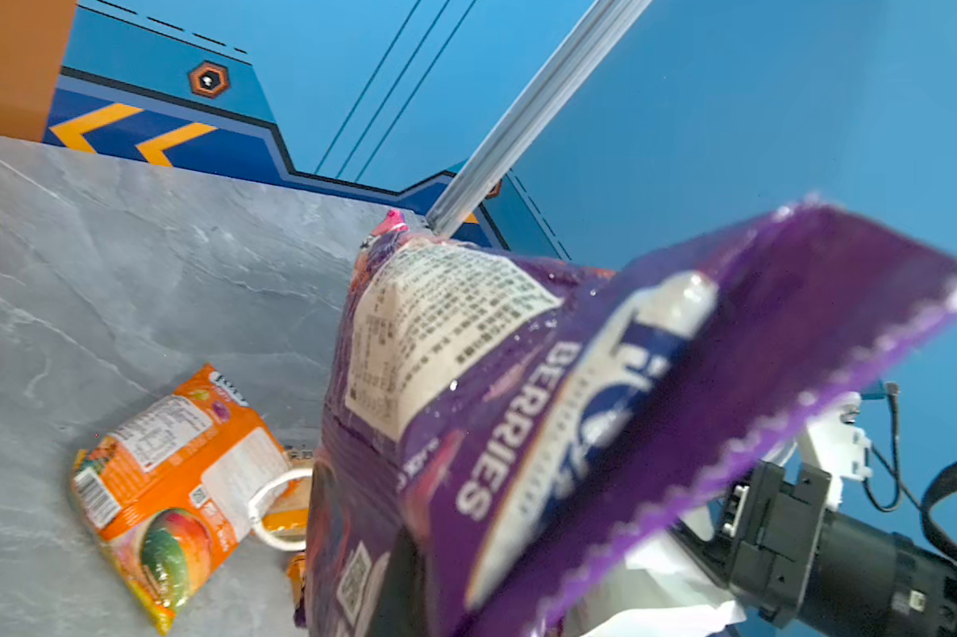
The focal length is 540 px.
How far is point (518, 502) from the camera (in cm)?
6.9
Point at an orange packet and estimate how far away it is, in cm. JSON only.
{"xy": [166, 481], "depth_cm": 39.0}
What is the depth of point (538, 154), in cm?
86.2
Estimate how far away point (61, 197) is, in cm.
53.1
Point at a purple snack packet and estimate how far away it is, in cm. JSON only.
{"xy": [553, 401], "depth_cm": 7.1}
